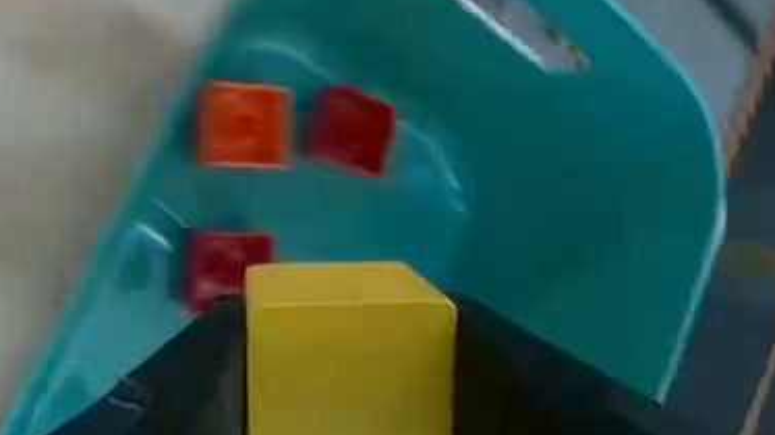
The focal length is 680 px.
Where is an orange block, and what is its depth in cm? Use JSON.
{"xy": [243, 106], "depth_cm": 26.5}
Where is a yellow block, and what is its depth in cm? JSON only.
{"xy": [349, 322], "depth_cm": 9.4}
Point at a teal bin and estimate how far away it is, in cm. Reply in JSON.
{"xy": [541, 201], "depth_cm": 29.4}
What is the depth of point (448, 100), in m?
0.297
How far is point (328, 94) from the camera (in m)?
0.284
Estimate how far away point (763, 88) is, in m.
1.816
